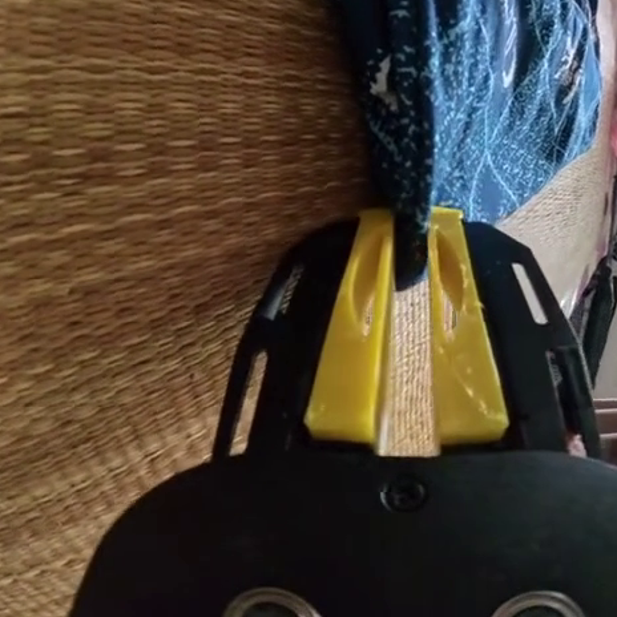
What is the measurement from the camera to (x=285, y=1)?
0.10 m

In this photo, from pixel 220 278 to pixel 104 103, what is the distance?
62 mm

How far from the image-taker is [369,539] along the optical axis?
5.1 cm

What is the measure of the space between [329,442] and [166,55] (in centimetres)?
10.0

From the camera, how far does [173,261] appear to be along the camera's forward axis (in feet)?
0.36

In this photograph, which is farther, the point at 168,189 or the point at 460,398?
the point at 168,189

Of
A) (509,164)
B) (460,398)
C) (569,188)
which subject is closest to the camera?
(460,398)

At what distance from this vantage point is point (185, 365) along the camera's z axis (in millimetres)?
125

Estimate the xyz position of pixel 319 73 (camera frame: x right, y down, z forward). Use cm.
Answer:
(0.0, -8.0, 11.4)

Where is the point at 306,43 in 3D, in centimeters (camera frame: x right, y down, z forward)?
(-0.5, -8.7, 10.6)

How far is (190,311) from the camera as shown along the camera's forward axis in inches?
4.73

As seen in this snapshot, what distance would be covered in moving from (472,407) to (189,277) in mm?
87

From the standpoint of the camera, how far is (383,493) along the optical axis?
5.6 centimetres

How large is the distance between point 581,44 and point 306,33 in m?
0.31

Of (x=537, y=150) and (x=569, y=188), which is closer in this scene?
(x=537, y=150)

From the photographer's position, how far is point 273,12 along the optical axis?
0.10 meters

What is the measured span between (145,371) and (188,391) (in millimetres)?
18

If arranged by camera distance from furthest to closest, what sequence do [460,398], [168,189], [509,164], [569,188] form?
[569,188] > [509,164] > [168,189] > [460,398]

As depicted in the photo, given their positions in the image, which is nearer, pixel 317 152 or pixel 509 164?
pixel 317 152

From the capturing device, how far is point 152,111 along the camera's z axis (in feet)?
0.29

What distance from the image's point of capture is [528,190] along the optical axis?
250 millimetres

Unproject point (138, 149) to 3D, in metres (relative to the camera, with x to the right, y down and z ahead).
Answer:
(-0.047, -0.038, 0.091)

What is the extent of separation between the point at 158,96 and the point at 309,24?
2.28 inches
